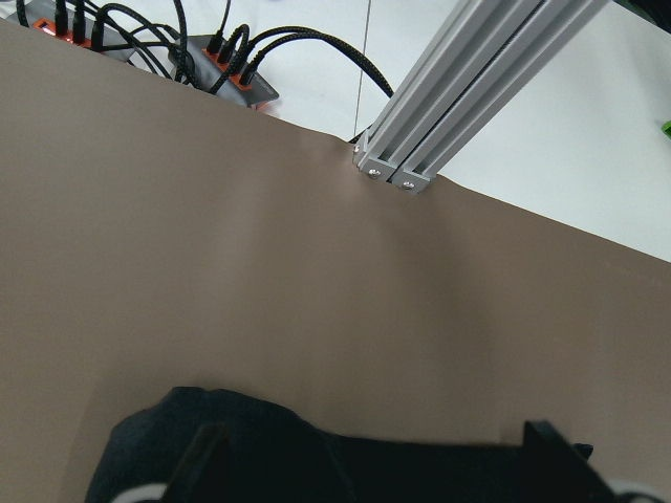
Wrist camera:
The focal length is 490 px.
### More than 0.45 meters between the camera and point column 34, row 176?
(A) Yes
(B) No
(B)

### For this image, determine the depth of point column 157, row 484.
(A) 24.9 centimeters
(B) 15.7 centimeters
(A)

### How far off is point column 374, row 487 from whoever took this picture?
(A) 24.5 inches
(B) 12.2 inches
(B)

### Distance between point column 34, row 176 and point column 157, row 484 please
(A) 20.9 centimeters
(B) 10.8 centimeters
(A)

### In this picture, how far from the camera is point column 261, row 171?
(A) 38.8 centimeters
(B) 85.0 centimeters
(A)

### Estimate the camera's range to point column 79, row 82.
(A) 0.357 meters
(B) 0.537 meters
(A)

